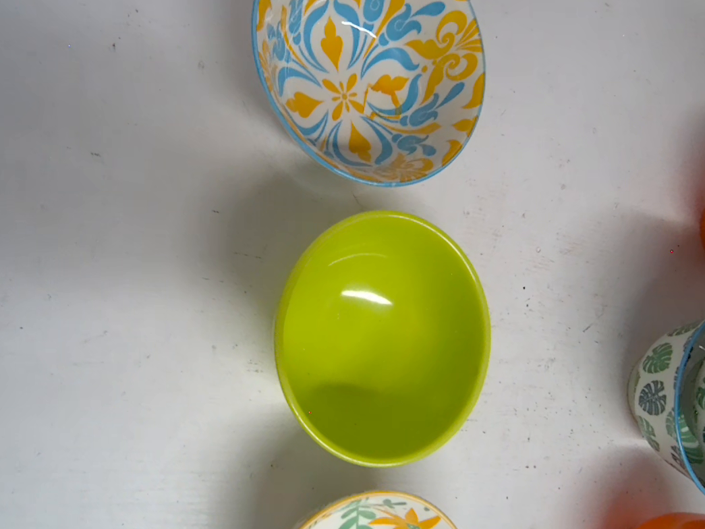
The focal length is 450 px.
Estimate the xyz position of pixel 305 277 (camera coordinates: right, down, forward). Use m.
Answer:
(-0.023, 0.007, 0.214)

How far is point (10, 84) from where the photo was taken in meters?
0.209

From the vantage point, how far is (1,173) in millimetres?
203

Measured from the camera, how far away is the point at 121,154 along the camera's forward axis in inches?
8.87

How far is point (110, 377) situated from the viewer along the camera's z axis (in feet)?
0.697

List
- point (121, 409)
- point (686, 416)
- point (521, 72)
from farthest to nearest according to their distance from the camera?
point (521, 72), point (686, 416), point (121, 409)

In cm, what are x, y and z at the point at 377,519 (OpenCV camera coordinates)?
(1.3, 13.6, 24.8)

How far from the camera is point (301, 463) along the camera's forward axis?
24.8cm

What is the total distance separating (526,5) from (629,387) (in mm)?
260

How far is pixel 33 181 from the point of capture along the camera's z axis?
0.684 feet

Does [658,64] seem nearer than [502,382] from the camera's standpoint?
No

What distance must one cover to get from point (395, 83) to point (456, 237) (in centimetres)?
9.5

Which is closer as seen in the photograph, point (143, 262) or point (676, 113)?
point (143, 262)

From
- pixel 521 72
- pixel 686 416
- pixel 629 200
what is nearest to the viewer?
pixel 686 416

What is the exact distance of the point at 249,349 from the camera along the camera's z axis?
24.2 cm

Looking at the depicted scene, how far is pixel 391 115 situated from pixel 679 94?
10.31 inches

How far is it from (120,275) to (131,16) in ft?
0.409

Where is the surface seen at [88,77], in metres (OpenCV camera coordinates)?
(-0.133, -0.086, 0.223)

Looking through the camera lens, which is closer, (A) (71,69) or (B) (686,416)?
(A) (71,69)

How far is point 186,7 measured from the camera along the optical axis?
246 mm

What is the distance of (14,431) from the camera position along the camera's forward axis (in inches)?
7.63

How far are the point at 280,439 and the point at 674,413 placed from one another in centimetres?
23.4

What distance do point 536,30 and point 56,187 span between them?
0.319 meters
